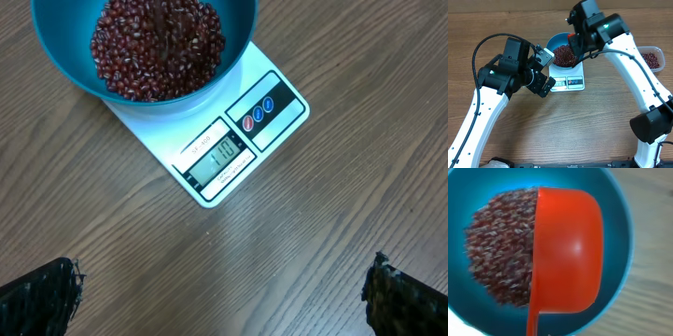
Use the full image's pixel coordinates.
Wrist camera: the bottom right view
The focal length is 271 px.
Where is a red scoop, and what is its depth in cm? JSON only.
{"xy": [565, 253], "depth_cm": 10.5}
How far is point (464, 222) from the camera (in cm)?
26.5
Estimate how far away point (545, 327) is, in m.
0.234
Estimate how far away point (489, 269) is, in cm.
26.4
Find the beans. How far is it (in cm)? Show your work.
Location: (496, 249)
Endpoints: (494, 301), (502, 192)
Apparent size = √((502 - 494)² + (301 - 192)²) = 109 px
Physical size ≈ 10.9 cm
Depth = focal length × physical size / apparent size = 271 × 10.9 / 109 = 27.1 cm
